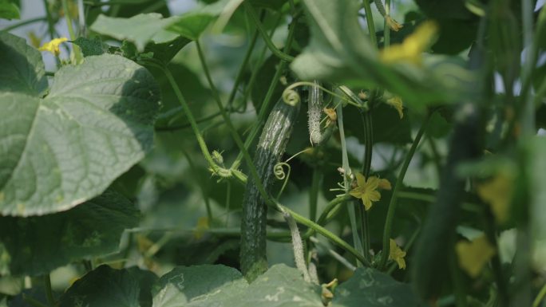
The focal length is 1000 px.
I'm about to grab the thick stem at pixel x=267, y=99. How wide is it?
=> That'd be about 0.01 m.
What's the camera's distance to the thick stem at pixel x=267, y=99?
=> Maybe 1.44 m.
